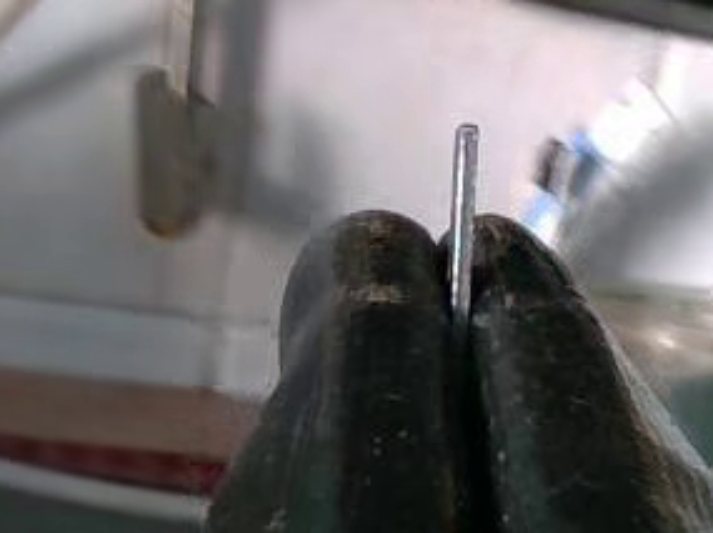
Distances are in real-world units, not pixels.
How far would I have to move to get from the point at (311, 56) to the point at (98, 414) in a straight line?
18.7 centimetres

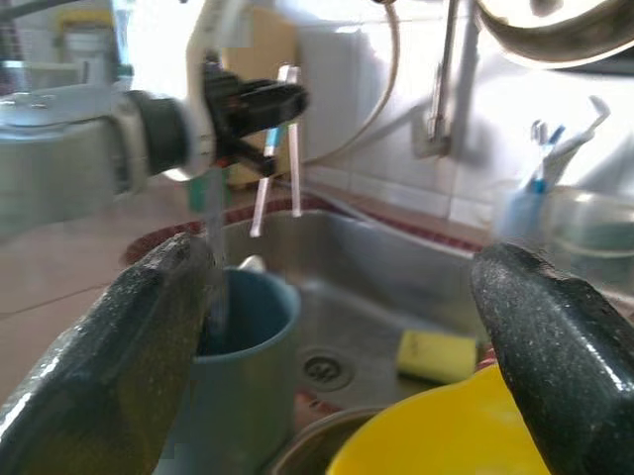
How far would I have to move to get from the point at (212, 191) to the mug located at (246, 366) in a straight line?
9.9 centimetres

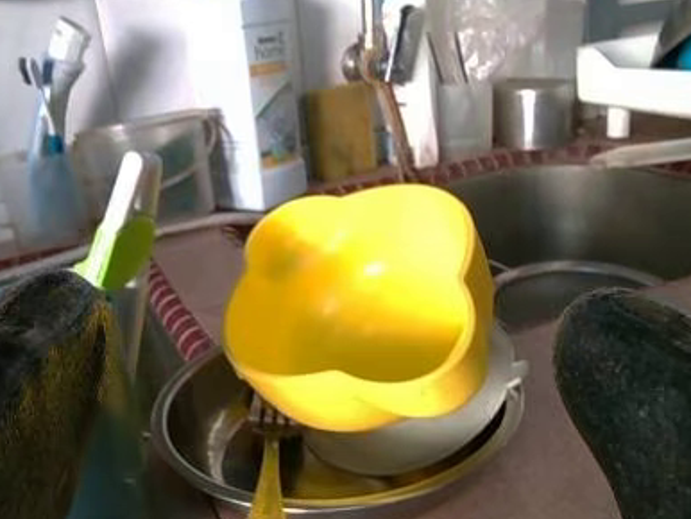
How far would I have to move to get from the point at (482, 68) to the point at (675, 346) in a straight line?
65.1 centimetres

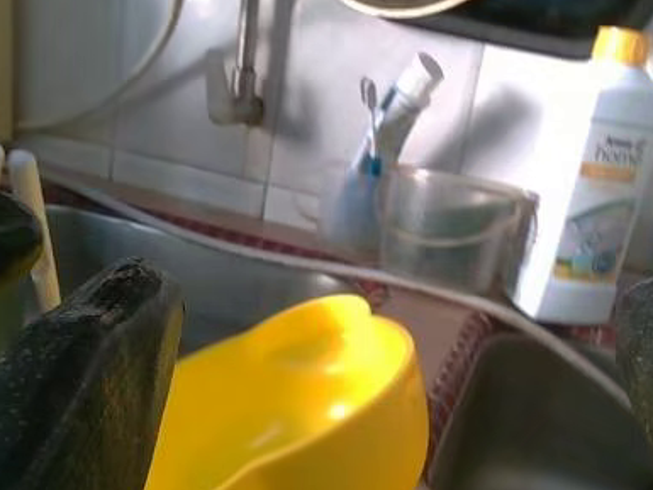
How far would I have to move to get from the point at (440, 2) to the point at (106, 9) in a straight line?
36.7 centimetres

